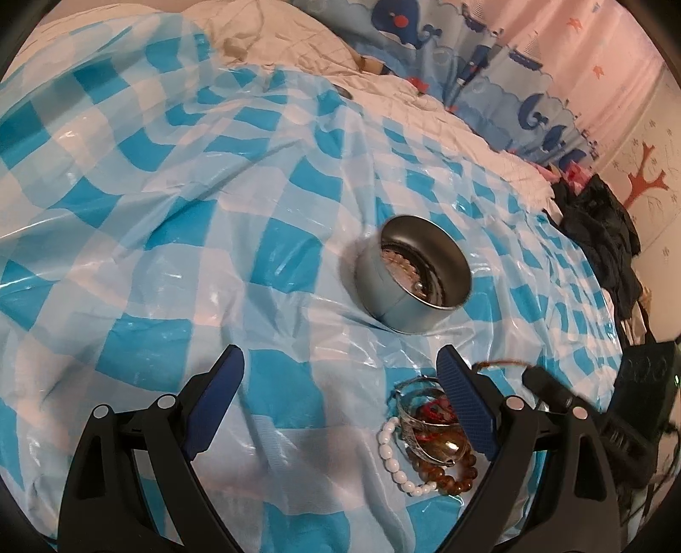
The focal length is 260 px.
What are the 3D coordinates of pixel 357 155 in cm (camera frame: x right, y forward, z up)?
(2.6, 32.6, 16.4)

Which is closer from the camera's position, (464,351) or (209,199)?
(209,199)

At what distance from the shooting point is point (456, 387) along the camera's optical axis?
0.09 meters

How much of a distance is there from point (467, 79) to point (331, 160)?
94.1 centimetres

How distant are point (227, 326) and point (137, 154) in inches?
8.06

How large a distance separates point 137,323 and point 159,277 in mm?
37

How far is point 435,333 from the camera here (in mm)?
233

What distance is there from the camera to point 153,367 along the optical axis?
4.69 inches

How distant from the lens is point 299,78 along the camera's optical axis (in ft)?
1.25

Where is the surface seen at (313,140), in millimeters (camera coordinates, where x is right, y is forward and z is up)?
(-30, 295, 171)

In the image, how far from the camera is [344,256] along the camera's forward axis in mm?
239

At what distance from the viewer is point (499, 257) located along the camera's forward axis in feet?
1.07

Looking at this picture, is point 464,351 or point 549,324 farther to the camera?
point 549,324

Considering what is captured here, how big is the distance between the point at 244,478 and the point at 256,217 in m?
0.19

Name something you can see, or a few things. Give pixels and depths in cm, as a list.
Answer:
- blue-and-white checked plastic sheet (170,213): 17.0 cm

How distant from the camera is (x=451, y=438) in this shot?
14.2cm

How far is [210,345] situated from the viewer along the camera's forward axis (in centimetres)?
14.7

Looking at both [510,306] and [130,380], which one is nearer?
[130,380]
